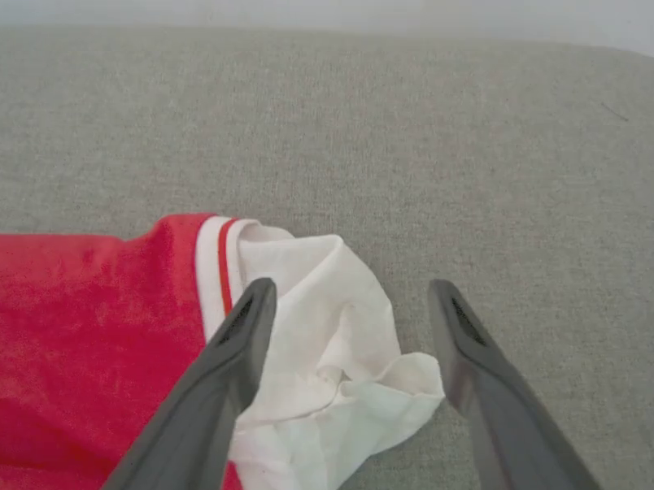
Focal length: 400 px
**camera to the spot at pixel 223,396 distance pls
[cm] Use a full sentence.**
From where the picture was taken, the spot at pixel 223,396 is about 7.8 centimetres away.

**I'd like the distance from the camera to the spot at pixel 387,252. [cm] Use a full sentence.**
The camera sees the spot at pixel 387,252 at a depth of 20.0 centimetres.

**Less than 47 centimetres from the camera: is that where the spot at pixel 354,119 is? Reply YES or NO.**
YES

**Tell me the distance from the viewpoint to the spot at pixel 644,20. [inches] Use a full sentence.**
The camera sees the spot at pixel 644,20 at a depth of 15.0 inches.

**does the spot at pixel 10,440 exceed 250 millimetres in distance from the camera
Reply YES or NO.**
NO

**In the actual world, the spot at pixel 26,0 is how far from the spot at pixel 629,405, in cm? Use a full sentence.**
A string stretched from the spot at pixel 26,0 to the spot at pixel 629,405 would measure 60.3 centimetres.

